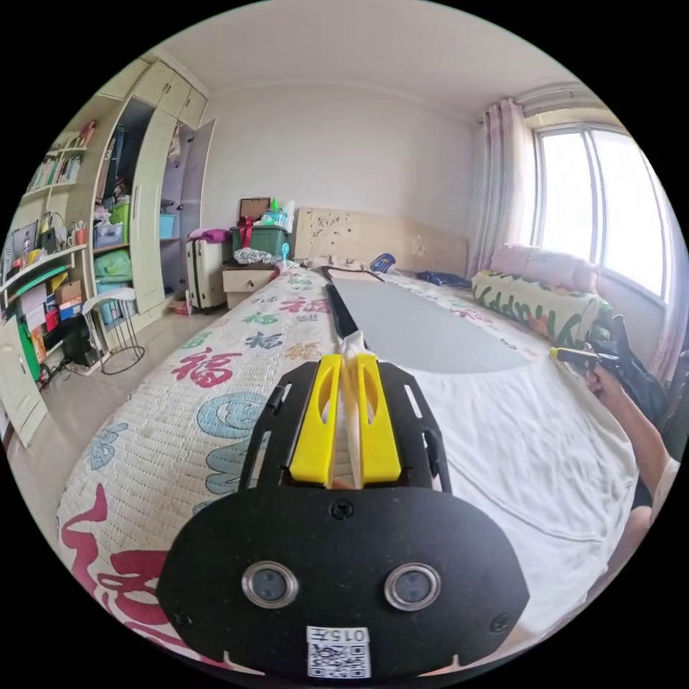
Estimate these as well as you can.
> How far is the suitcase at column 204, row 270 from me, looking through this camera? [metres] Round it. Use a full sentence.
The depth at the suitcase at column 204, row 270 is 1.9 m.
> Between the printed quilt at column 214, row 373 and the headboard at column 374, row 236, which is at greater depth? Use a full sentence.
Given the printed quilt at column 214, row 373 and the headboard at column 374, row 236, the farther one from the lens is the headboard.
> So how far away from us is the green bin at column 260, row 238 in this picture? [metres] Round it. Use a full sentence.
Judging by eye, the green bin at column 260, row 238 is 2.0 m from the camera.
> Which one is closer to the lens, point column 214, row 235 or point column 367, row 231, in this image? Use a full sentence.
Of point column 367, row 231 and point column 214, row 235, the one nearer the lens is point column 214, row 235.
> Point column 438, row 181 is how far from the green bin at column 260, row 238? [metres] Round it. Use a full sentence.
The distance from the green bin at column 260, row 238 to point column 438, row 181 is 2.6 m.
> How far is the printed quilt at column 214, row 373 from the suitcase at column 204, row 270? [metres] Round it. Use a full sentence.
Going straight from the printed quilt at column 214, row 373 to the suitcase at column 204, row 270 covers 2.4 m.
